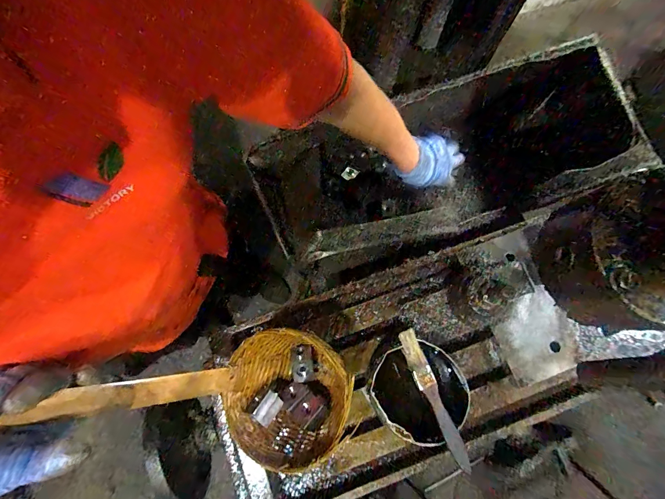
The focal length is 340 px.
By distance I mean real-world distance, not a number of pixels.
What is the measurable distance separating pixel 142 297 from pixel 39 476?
0.483 feet

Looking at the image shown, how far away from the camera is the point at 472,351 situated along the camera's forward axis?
428 mm

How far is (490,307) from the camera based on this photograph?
426 mm

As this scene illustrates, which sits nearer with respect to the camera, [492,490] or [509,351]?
[509,351]

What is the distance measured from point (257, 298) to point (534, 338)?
35.2 cm

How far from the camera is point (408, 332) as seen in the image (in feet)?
1.23

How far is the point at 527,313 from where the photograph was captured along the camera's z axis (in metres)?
0.41

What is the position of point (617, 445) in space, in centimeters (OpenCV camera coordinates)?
(72.5, 49.9, 85.5)

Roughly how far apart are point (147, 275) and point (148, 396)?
11.0cm

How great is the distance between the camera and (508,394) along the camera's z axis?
412 mm

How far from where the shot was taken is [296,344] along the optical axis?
15.34 inches

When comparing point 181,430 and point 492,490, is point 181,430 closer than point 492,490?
Yes

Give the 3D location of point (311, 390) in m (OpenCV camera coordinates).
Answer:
(-0.024, 0.161, 0.384)

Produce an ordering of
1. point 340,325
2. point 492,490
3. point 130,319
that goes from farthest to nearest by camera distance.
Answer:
point 492,490 > point 340,325 > point 130,319

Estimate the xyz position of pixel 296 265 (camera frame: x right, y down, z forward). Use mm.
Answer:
(-49, 22, 457)

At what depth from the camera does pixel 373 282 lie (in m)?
0.45

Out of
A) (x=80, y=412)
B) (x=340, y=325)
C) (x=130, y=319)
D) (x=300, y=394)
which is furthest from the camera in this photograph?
(x=340, y=325)

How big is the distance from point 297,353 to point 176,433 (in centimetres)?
20.2

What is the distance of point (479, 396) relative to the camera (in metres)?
0.41

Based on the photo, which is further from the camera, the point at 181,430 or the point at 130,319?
the point at 181,430

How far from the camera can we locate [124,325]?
31.9 cm

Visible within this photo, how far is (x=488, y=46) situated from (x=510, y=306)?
338 millimetres

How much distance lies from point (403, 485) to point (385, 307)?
0.94 metres
